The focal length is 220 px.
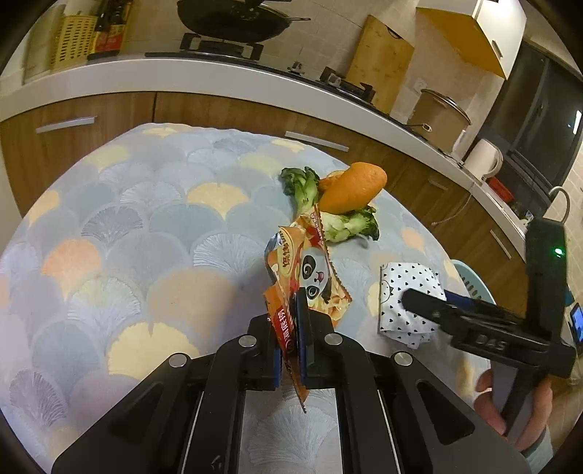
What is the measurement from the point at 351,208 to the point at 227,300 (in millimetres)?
151

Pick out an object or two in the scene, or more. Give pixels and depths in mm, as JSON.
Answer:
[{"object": "orange snack wrapper", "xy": [306, 276], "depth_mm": 138}]

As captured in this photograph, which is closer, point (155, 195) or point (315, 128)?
point (155, 195)

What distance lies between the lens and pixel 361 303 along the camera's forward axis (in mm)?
180

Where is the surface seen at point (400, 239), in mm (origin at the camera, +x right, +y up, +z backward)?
(150, 2, -282)

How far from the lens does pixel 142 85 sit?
0.690 feet

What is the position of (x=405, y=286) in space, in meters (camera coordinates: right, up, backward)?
(0.108, -0.043, -0.189)

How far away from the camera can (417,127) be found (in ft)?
2.497

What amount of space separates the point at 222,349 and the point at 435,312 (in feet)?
0.481

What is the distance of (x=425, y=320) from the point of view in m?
0.168

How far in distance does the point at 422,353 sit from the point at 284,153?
12.02 inches

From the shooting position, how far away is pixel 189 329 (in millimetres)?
117

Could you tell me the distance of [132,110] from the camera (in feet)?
0.777

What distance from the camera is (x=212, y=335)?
0.120 meters

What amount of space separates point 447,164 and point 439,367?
0.639 metres

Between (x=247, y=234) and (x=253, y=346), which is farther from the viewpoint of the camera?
(x=247, y=234)

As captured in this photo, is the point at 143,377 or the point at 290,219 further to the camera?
the point at 290,219

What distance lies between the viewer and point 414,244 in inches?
11.44
